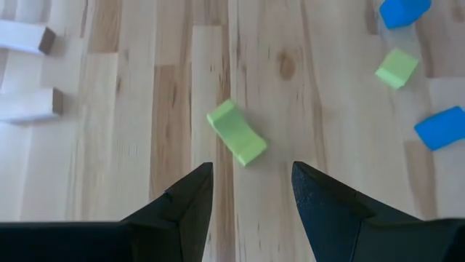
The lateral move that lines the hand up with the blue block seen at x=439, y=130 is 8 in to the right.
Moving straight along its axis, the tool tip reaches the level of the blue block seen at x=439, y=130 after 5 in.
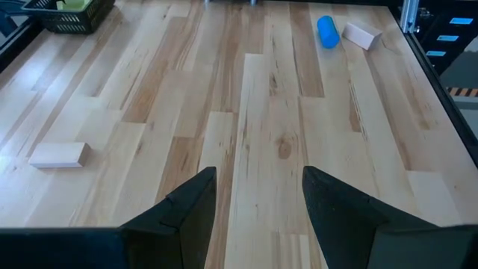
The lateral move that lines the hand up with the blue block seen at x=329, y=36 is 6 in to the right.
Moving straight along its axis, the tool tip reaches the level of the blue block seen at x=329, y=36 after 15 in.
